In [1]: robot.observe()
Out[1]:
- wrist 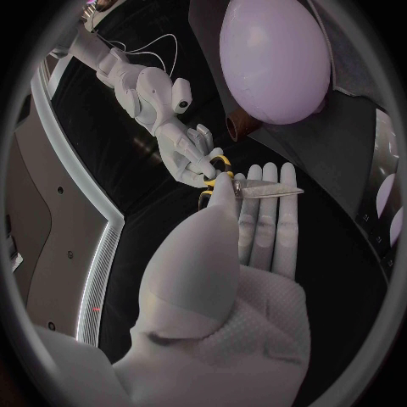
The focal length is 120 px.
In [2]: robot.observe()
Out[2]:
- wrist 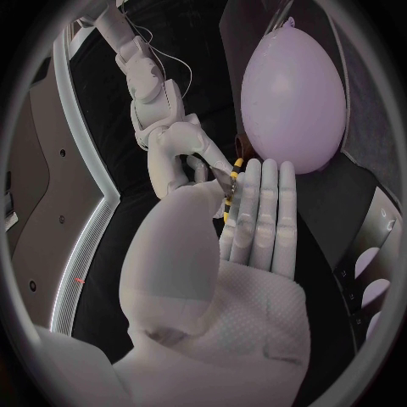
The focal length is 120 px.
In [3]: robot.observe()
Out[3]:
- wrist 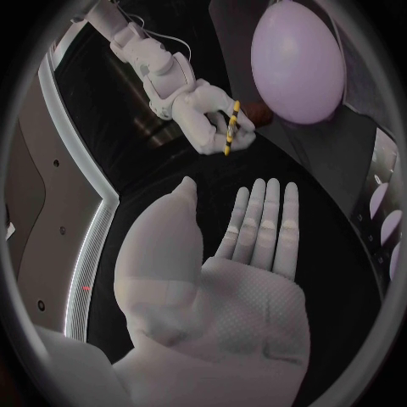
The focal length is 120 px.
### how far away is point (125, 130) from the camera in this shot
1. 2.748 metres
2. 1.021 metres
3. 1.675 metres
2

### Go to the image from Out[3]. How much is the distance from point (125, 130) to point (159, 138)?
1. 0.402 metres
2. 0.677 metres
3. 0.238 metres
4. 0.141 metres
1

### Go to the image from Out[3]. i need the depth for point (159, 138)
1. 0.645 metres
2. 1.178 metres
2

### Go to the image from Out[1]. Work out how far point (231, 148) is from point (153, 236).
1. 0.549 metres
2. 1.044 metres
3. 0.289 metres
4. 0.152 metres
2

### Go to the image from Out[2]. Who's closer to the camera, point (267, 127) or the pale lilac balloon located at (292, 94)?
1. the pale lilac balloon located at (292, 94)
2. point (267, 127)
1

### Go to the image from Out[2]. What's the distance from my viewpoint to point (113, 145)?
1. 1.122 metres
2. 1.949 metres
1

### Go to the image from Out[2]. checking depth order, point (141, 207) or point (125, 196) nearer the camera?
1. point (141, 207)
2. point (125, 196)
1

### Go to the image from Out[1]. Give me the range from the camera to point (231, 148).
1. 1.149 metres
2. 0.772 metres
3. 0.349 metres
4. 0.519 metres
1

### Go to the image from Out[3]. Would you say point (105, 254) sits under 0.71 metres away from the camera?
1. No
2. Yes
1

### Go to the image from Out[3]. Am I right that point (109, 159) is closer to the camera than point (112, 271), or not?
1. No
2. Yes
1

